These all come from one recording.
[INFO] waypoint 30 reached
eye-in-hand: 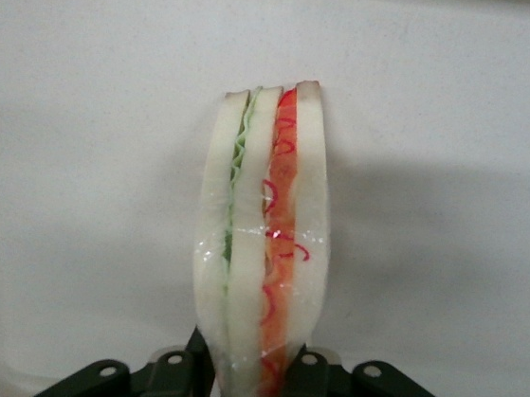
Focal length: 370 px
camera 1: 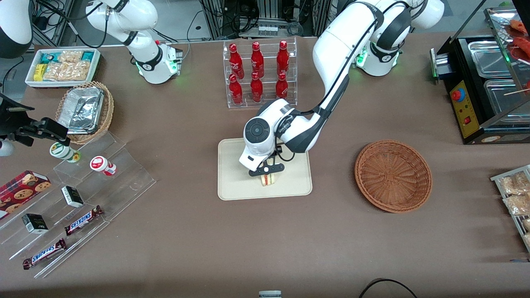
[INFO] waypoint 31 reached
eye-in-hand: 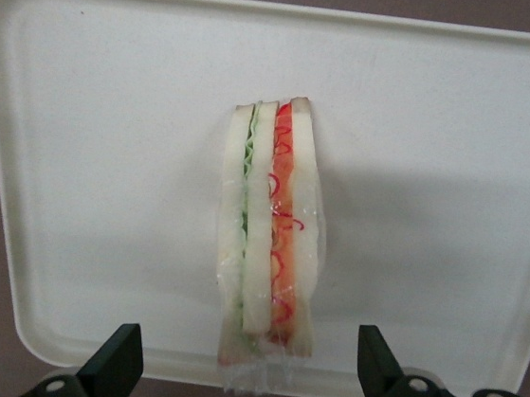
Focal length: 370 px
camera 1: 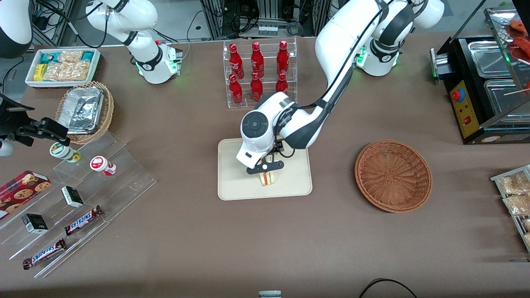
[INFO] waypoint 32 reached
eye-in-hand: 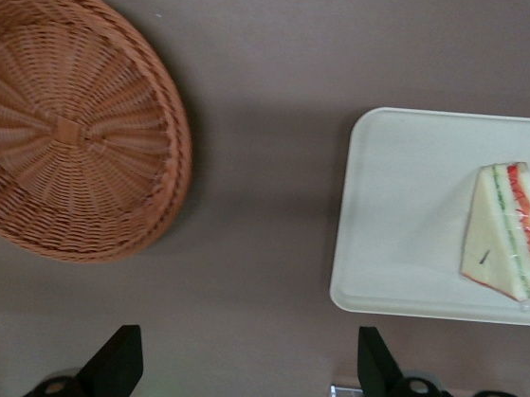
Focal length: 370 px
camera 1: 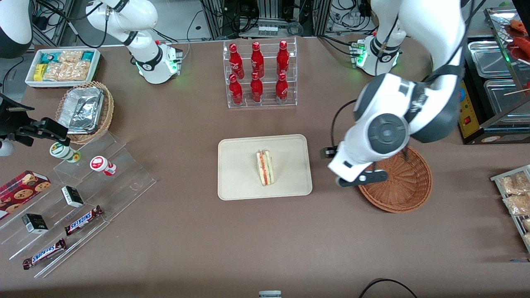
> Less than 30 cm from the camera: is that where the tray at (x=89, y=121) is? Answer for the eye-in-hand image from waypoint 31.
yes
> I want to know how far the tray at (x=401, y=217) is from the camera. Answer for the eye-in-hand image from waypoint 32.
43.3 cm
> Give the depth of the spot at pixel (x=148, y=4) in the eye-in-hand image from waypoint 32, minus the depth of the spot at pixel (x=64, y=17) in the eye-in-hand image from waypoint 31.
14.6 cm
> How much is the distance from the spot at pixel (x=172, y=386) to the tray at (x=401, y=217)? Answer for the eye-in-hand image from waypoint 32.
44.3 cm
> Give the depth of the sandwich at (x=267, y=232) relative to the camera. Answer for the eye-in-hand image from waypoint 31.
18.0 cm
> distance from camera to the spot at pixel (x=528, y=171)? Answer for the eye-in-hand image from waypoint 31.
22.7 cm
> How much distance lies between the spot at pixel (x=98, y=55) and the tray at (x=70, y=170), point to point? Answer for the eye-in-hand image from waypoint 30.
6.2 cm
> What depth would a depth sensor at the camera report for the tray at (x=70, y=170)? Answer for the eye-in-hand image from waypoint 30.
20.3 cm
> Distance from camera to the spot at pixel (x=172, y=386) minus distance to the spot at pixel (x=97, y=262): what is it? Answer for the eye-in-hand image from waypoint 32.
14.8 cm
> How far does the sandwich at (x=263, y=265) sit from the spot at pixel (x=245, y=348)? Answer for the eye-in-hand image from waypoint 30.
2.7 cm
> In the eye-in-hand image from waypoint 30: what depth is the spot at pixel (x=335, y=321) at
21.1 cm
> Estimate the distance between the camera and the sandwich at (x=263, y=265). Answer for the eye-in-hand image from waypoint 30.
12.2 cm
